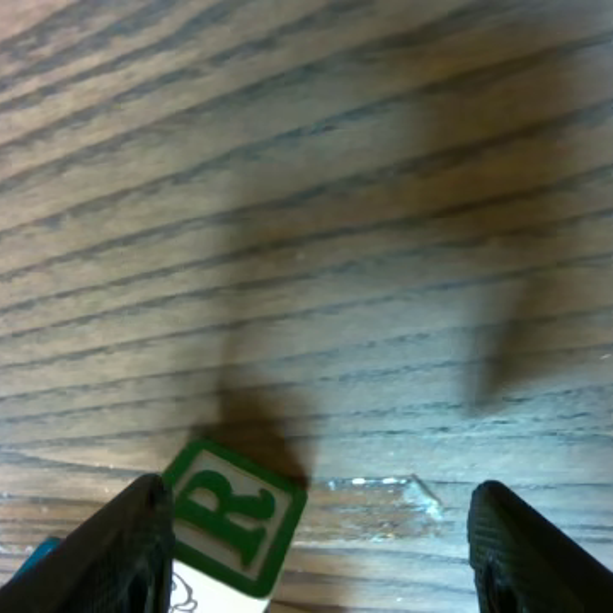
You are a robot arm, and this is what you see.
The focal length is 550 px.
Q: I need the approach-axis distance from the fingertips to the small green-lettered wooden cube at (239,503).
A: 15 mm.
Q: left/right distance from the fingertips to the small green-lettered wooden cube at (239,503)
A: 20 mm to the left.
